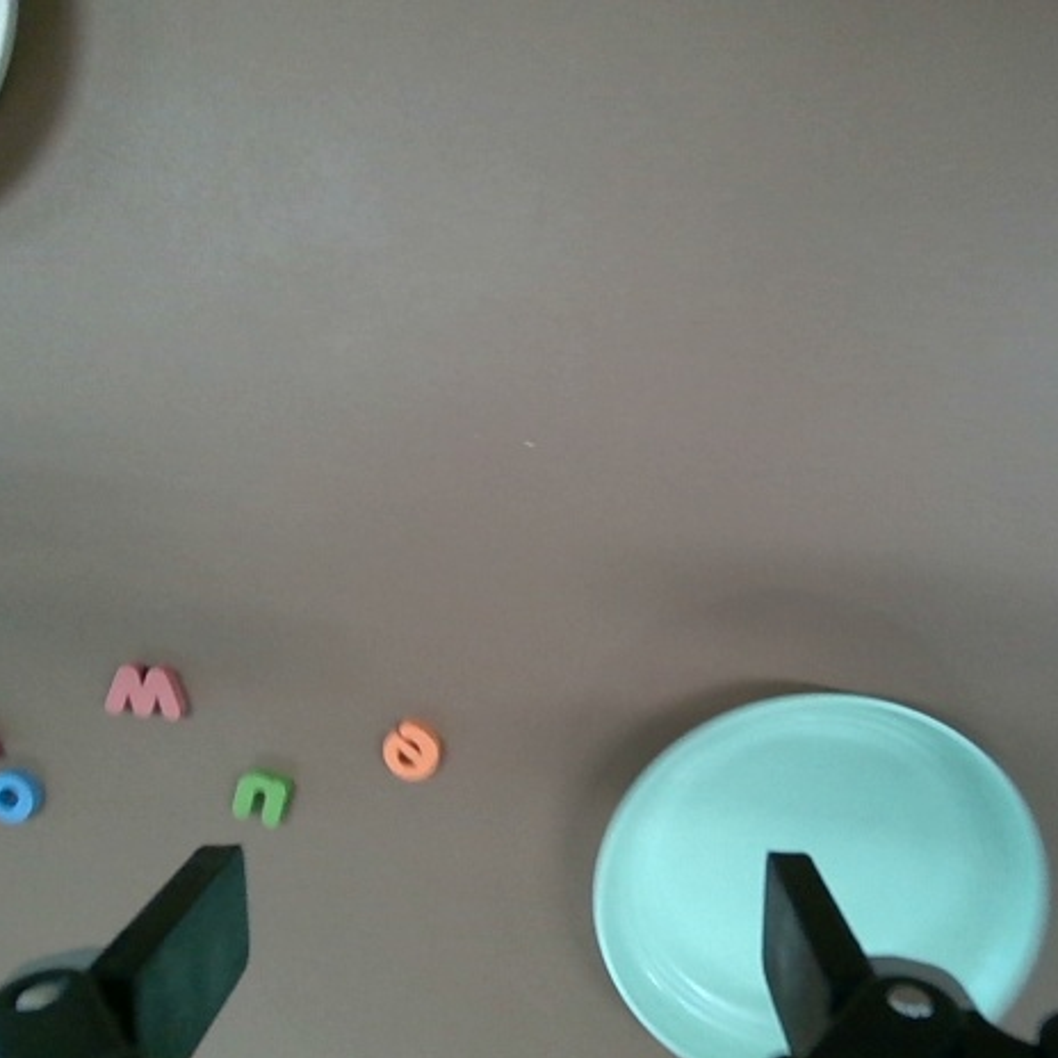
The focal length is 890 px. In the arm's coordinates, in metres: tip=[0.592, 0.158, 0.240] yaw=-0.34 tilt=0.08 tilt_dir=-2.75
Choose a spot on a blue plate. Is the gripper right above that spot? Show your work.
Blue plate: at (917, 831)
Going straight down, the gripper lands at: (572, 594)
Offset right in the image ≈ 0.158 m
Offset up in the image ≈ -0.110 m
Image right, in the arm's axes = (cos(yaw), sin(yaw)) = (cos(-0.34), sin(-0.34)) = (0.943, -0.333)
Image up, in the arm's axes = (-sin(yaw), cos(yaw)) = (0.333, 0.943)
Move = offset right × image right + offset up × image up = 0.158 × (0.943, -0.333) + (-0.110) × (0.333, 0.943) = (0.112, -0.156) m
Target = tip + move = (0.592, 0.158) + (0.112, -0.156) = (0.704, 0.002) m
Length of the move = √(0.112² + (-0.156)²) = 0.192 m
Lined up (within 0.02 m)? 0.192 ≥ 0.02, so no
